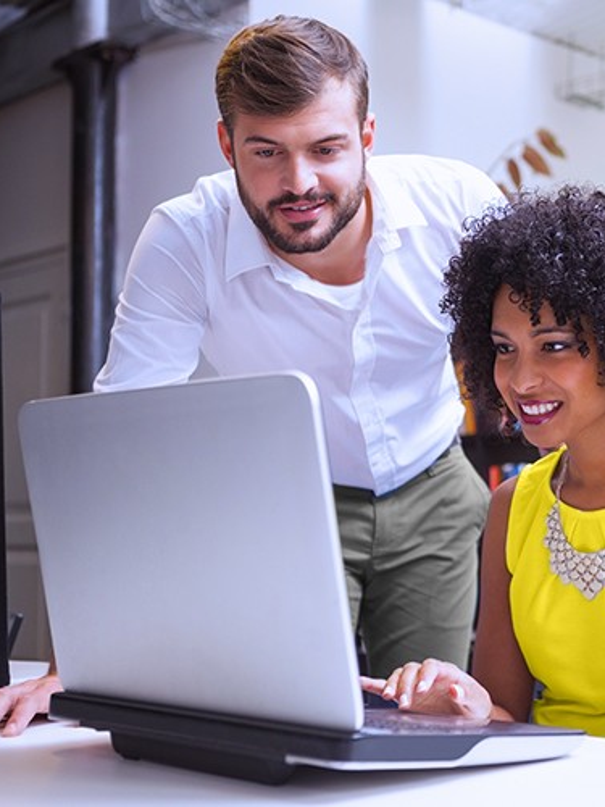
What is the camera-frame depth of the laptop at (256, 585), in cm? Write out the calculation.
Edge pixels: (23, 409), (581, 741)
Actual span parallel to the image plane: about 42.8 cm
Span in the image = sqrt((581 - 23)^2 + (741 - 409)^2) = 649 px
Focal length: about 1370 px
Distance = focal length * actual span / span in the image = 1370 * 42.8 / 649 = 90.3 cm
